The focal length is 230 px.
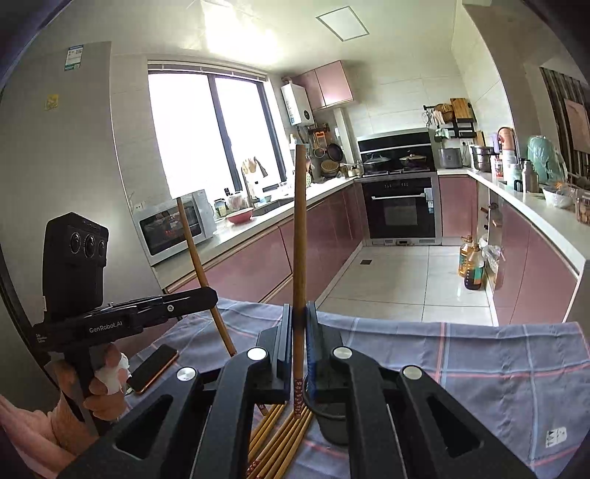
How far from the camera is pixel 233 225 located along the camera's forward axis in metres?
1.287

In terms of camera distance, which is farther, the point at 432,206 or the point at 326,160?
the point at 326,160

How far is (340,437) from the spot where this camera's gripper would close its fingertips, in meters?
0.203

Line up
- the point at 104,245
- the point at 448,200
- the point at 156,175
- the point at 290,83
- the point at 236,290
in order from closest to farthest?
the point at 104,245
the point at 236,290
the point at 156,175
the point at 448,200
the point at 290,83

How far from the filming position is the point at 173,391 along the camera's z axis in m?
0.056

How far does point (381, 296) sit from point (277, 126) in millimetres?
2062

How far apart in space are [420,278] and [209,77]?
2622 millimetres

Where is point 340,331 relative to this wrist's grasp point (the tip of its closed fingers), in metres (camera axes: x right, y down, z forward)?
(0.083, 0.107, 0.275)

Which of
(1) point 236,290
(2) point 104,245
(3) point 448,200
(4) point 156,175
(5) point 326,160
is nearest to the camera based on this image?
(2) point 104,245

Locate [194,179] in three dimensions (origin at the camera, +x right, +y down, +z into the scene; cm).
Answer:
(-77.8, -57.6, 153.2)

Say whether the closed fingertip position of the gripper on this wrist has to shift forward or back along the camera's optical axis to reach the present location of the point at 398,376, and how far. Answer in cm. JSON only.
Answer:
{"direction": "back", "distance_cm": 6.2}

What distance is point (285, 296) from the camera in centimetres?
134.9

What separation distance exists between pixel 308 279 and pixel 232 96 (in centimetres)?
191.0

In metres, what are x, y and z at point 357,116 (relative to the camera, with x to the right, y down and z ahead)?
(0.779, -1.765, 2.417)

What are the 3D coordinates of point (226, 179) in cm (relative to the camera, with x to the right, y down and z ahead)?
(-60.3, -65.3, 180.6)

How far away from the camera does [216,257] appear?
0.939 m

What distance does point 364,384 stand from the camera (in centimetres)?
6.2

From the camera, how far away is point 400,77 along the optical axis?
1.866m

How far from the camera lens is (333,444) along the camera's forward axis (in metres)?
0.210

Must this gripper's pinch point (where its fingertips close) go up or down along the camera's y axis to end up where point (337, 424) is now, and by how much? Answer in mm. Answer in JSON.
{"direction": "down", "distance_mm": 146}

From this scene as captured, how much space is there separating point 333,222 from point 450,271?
1151 millimetres

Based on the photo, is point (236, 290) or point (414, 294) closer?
point (236, 290)

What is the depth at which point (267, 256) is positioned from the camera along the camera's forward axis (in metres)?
1.209

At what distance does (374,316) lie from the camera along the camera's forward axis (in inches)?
58.51

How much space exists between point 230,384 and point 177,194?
1.652 metres

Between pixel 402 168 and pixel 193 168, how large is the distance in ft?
6.723
